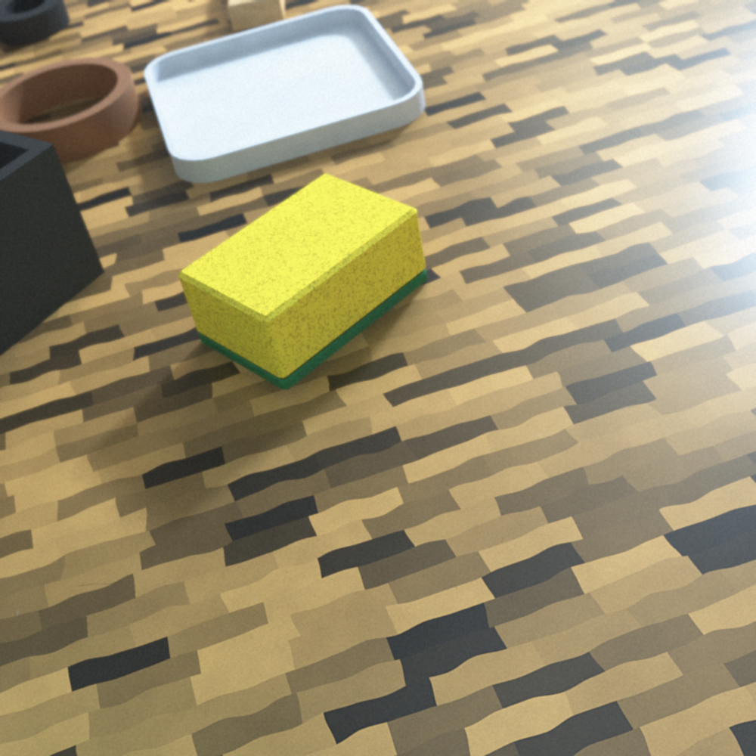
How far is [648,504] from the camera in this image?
0.395 metres

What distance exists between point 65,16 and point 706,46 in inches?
18.21

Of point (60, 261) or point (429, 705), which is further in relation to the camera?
point (60, 261)

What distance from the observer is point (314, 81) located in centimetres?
67.8

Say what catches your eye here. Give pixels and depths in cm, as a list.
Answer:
- sponge (305,278): 46.1 cm
- tray (281,93): 67.3 cm

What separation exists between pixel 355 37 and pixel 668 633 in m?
0.484

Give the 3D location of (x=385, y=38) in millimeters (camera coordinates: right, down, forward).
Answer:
(5, -210, 679)

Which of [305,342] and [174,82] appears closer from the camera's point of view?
[305,342]

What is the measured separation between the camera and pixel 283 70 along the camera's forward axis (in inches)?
27.39

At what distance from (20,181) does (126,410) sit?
0.396ft

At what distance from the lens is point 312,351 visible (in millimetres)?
473

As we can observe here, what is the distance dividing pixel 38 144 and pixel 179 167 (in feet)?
0.363

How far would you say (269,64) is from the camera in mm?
705

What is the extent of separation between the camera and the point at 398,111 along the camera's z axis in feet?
2.032

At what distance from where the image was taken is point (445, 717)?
34.5 cm

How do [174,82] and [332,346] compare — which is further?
[174,82]

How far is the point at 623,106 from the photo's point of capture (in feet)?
1.978

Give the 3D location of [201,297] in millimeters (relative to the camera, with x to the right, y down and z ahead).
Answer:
(-76, -35, 476)
